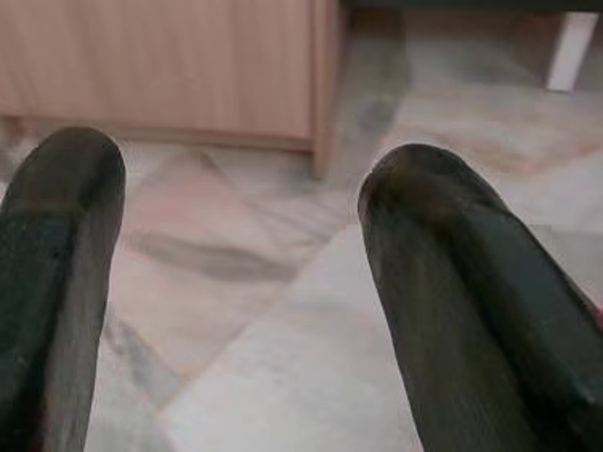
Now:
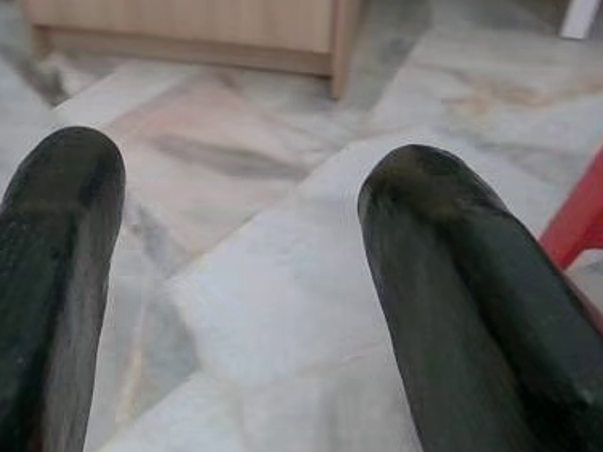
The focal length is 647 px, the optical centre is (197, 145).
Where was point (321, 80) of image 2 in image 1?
[304, 157]
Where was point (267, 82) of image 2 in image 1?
[248, 162]
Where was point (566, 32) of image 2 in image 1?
[553, 84]
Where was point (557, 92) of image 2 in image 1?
[548, 156]
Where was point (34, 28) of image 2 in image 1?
[0, 117]
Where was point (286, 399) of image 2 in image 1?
out of view
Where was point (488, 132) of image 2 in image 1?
hidden
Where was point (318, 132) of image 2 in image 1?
[305, 220]
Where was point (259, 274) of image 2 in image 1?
[254, 400]
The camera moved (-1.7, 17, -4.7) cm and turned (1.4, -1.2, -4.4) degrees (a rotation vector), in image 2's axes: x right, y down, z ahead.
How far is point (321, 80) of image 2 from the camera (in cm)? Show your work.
Match in image 1: (304, 157)
Lens distortion: small
With the camera's turn undone = (304, 157) rotated by (-1.4, 1.2, 4.4) degrees = (316, 182)
Disparity in y = 182 - 80 = 102 px
Pixels from centre = 182 - 145 = 37 px
Depth = (focal length * move down - pixels from centre * move ahead) / disparity = (647 * 17 - 37 * (-4.7)) / 102 = (10999 - (-173.9)) / 102 = 11172.9 / 102 = 109.5 cm
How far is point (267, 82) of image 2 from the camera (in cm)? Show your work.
Match in image 1: (248, 162)
Lens distortion: small
With the camera's turn undone = (248, 162) rotated by (-1.4, 1.2, 4.4) degrees = (260, 182)
Disparity in y = 182 - 82 = 100 px
Pixels from centre = 182 - 145 = 37 px
Depth = (focal length * move down - pixels from centre * move ahead) / disparity = (647 * 17 - 37 * (-4.7)) / 100 = (10999 - (-173.9)) / 100 = 11172.9 / 100 = 111.7 cm
